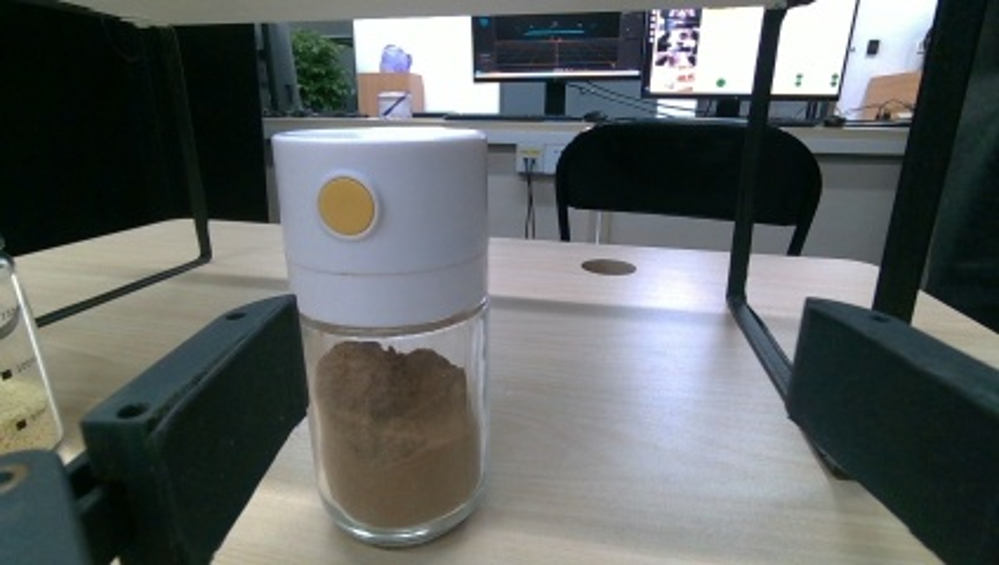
Compute the norm of the vector from the white-lidded jar @ (380,184) to the yellow button @ (345,194). No need to be exact.
Answer:
1 centimetre
Tell me the distance from the viewpoint to the yellow button.
A: 6 centimetres
B: 12 centimetres
Answer:
B
Is the yellow button's width under 3 centimetres?
A: No
B: Yes
Answer:
B
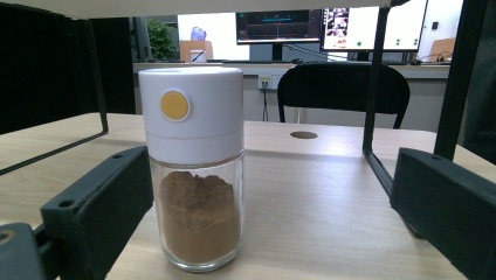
Compute the norm of the vector from the white-lidded jar @ (192,96) to the yellow button @ (174,105). No need to be exact.
Answer:
1 centimetre
Tell me the distance from the viewpoint to the yellow button.
A: 8 centimetres
B: 13 centimetres
Answer:
B
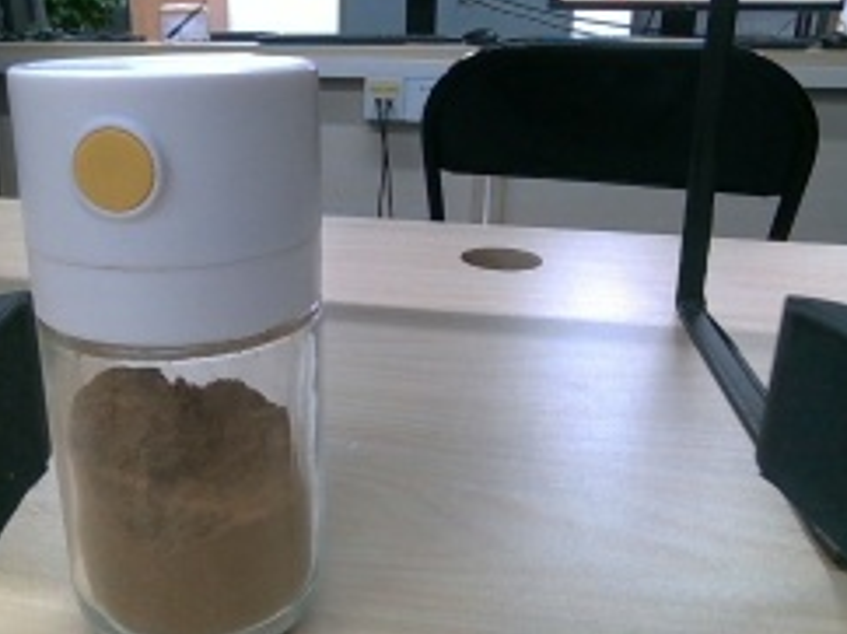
Compute the norm of the vector from the yellow button @ (113,162) to the white-lidded jar @ (166,141). No need to be exact.
Answer:
1 centimetre
Tell me the distance from the viewpoint to the white-lidded jar @ (166,141).
A: 23 centimetres
B: 13 centimetres
Answer:
B
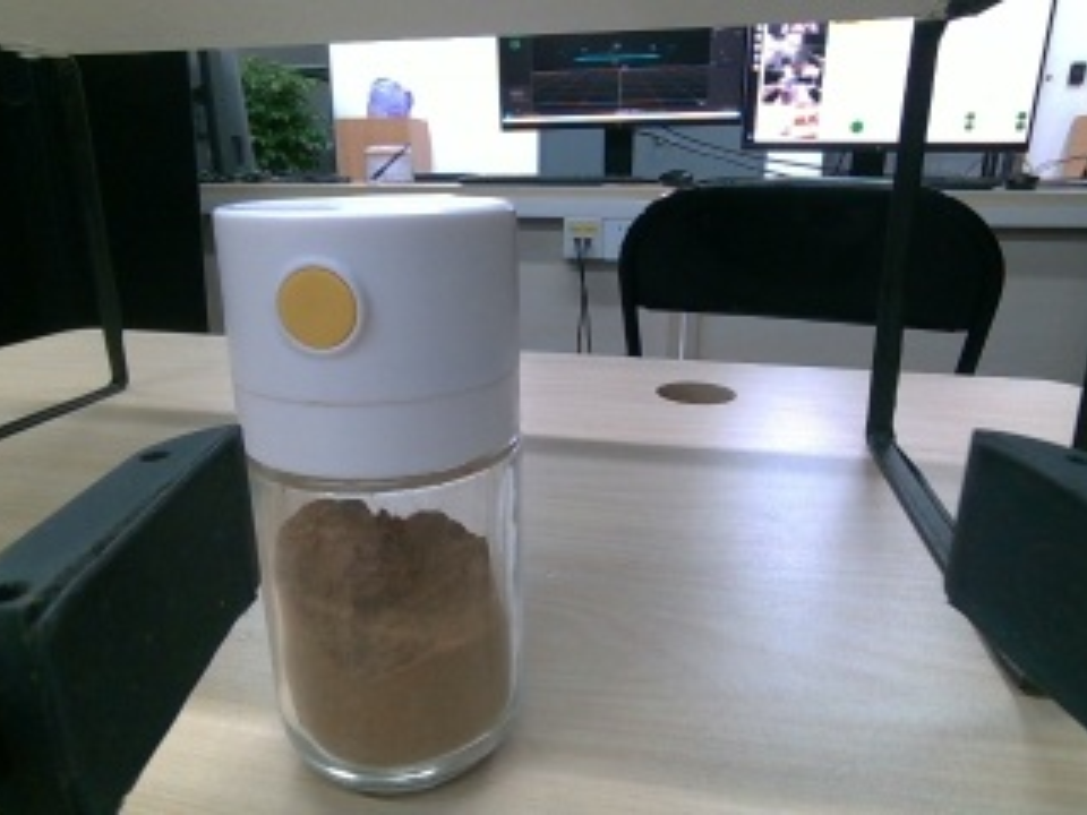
Compute the norm of the vector from the yellow button @ (314,293) to the white-lidded jar @ (371,280). No need to be exact.
Answer:
1 centimetre
Tell me the distance from the viewpoint to the white-lidded jar @ (371,280).
A: 13 centimetres
B: 19 centimetres
Answer:
A
